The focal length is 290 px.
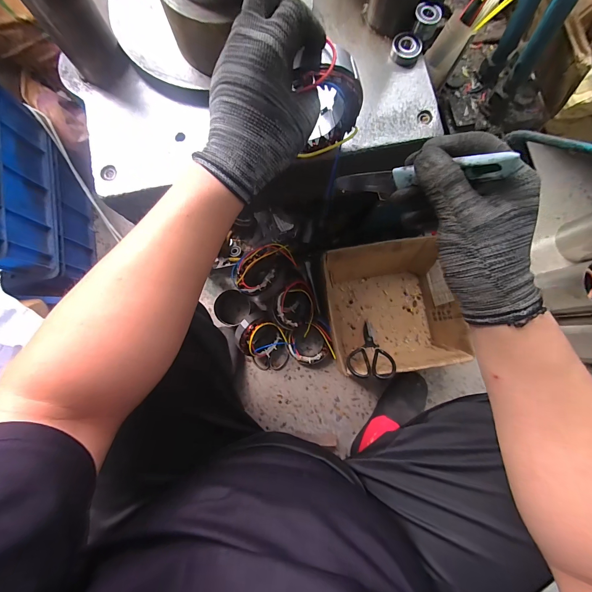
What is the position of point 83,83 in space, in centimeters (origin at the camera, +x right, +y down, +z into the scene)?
(-28.6, -28.5, 39.4)

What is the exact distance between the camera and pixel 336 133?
0.353m

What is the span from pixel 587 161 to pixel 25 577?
4.282 feet

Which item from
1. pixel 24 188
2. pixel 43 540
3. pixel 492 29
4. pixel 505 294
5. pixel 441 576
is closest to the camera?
pixel 43 540

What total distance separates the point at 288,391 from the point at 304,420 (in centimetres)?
8.5

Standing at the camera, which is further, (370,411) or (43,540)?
(370,411)

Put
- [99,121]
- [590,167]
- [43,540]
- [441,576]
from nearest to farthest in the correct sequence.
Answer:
[43,540] < [441,576] < [99,121] < [590,167]

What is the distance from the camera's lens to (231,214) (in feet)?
0.882

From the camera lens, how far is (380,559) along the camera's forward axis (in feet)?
0.870

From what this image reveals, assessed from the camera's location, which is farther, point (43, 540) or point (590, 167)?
point (590, 167)

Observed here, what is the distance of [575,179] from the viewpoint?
0.831 m

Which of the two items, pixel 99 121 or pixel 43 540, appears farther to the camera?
pixel 99 121

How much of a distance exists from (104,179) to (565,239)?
1.110m

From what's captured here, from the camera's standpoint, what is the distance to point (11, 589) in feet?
0.484

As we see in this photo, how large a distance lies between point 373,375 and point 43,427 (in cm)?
54.2

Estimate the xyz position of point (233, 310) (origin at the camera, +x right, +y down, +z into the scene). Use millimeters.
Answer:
(-172, 41, 806)

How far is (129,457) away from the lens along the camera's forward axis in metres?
0.337

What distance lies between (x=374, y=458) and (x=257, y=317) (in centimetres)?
40.6

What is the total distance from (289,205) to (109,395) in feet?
2.021

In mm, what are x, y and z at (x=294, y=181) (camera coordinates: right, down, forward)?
(-5, -285, 732)

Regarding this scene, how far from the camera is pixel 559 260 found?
2.693ft

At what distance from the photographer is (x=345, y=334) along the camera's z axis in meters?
0.783

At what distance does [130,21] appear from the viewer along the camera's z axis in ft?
1.258
